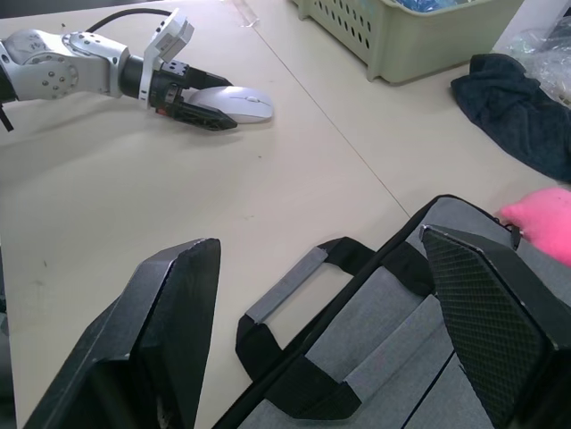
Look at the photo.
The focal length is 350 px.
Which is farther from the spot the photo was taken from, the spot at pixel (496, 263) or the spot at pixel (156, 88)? the spot at pixel (156, 88)
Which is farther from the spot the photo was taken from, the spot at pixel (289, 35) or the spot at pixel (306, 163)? the spot at pixel (289, 35)
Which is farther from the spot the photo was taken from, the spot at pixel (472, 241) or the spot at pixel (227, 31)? the spot at pixel (227, 31)
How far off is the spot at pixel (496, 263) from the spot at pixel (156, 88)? 0.420 m
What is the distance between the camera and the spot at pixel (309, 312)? 0.330 m
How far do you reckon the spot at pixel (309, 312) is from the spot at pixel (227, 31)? 0.504 m
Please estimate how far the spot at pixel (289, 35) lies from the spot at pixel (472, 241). 0.624 m
